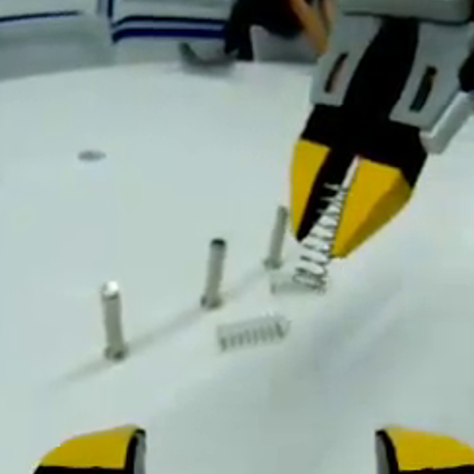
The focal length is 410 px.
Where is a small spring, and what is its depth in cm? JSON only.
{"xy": [270, 327], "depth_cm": 29.8}
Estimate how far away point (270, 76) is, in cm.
120.3
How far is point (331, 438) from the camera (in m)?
0.228
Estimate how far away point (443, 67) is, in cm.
16.1
